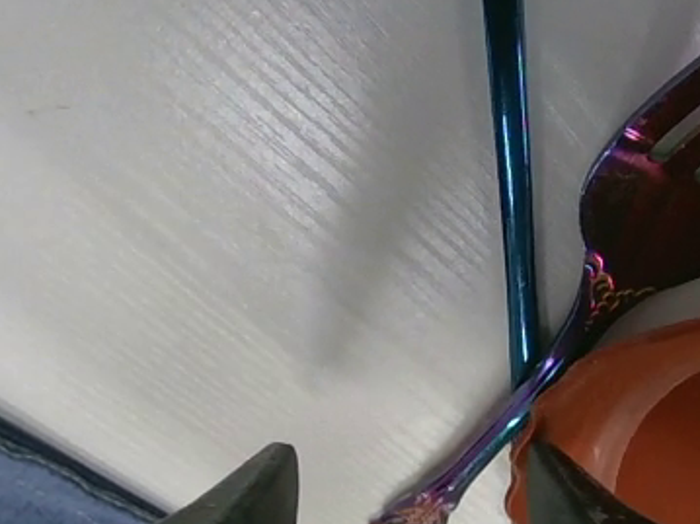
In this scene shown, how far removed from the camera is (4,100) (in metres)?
0.130

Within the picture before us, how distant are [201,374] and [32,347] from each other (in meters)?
0.039

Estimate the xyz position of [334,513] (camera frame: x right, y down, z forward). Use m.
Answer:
(-0.004, 0.064, 0.190)

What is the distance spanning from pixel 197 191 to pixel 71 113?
0.022 m

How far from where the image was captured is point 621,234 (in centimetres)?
11.2

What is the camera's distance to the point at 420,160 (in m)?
0.117

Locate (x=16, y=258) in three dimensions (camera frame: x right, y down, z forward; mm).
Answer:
(-64, 0, 154)

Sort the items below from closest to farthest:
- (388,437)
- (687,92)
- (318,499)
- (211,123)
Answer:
(687,92)
(211,123)
(388,437)
(318,499)

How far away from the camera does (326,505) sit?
18.8 centimetres

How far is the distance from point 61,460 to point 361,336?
10.3cm

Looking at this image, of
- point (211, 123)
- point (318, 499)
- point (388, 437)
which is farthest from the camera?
point (318, 499)

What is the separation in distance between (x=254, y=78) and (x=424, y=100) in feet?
0.081

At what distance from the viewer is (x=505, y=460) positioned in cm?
15.9

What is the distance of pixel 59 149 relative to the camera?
0.438 ft

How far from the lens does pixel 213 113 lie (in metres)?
0.121

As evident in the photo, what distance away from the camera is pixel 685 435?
12.7 centimetres

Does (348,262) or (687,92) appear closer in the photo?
(687,92)

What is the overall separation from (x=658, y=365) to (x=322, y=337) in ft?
0.203

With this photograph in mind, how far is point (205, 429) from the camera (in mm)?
178

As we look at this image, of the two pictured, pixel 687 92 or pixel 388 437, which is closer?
pixel 687 92

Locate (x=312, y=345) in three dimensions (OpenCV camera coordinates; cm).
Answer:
(-0.7, 1.7, 15.0)

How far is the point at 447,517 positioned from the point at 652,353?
0.251ft

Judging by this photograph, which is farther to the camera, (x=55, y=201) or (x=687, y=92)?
(x=55, y=201)
